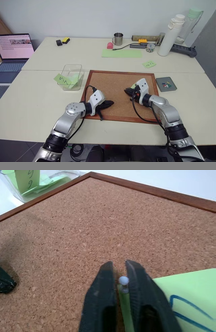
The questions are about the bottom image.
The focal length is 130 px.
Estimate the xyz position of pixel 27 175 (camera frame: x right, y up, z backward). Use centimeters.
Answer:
(-14.8, 14.2, -24.6)

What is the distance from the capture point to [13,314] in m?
0.101

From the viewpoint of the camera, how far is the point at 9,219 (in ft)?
0.674

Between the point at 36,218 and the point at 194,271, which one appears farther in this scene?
the point at 36,218

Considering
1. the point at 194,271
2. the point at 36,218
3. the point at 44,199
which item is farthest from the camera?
the point at 44,199

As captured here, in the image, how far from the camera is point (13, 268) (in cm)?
13.3

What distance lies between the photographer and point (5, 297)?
112 mm

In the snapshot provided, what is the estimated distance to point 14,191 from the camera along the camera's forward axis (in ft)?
0.904

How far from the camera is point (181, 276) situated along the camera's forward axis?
98 mm

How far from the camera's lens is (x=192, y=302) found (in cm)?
8.5

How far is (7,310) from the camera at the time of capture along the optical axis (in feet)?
0.340

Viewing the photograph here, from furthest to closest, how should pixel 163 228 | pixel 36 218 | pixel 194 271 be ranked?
pixel 36 218 → pixel 163 228 → pixel 194 271

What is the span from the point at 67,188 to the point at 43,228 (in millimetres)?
117

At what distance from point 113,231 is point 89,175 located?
0.186 metres

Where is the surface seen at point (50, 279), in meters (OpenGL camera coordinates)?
(-0.050, -0.025, -0.116)

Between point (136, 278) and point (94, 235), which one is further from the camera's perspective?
point (94, 235)

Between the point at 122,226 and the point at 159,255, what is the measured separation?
0.053 meters

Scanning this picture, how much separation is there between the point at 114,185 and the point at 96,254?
151 mm

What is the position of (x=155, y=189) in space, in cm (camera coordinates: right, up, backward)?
(7.1, 8.8, -18.7)

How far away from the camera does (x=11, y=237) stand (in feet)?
0.563

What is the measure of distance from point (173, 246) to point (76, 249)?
9.1cm

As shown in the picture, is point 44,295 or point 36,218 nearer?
point 44,295

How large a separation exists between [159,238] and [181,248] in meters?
0.021
